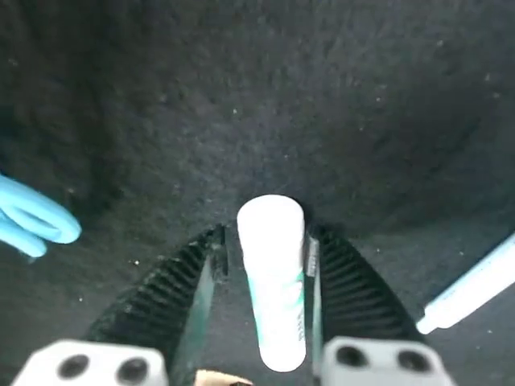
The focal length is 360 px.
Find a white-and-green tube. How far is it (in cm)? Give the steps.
Pixel: (273, 281)
Edges: (249, 285), (303, 282)
Size in pixels = √((303 − 249)² + (285 − 282)²) = 54 px
Physical size ≈ 2.0 cm
Distance = focal length × physical size / size in pixels = 360 × 2.0 / 54 = 13.3 cm
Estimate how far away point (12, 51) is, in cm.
9.4
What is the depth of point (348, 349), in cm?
7.9
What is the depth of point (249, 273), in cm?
12.7
